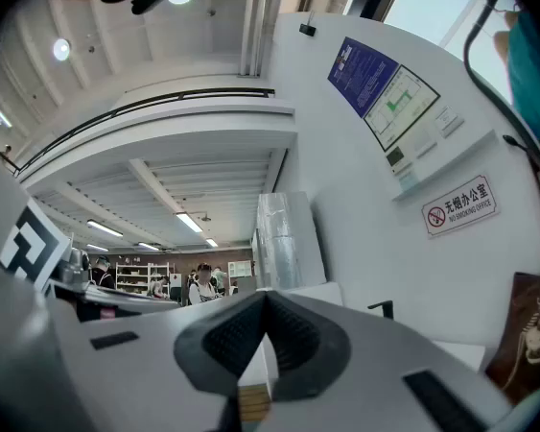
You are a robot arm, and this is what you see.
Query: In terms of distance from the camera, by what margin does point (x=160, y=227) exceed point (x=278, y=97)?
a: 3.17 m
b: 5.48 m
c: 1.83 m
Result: c
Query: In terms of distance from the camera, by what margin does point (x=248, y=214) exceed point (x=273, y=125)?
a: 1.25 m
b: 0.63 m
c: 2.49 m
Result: c
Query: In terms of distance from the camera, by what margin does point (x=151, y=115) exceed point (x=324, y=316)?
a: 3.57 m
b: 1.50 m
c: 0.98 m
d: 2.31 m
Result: c
